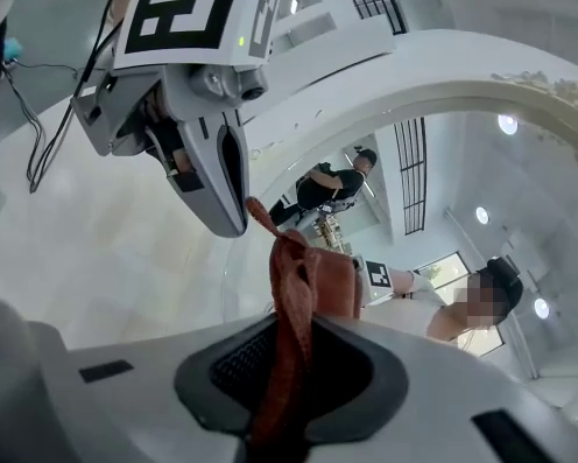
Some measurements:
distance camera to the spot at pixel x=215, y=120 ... 10.2 centimetres
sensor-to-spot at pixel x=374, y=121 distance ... 28.6 centimetres
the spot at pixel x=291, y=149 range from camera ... 31.3 centimetres
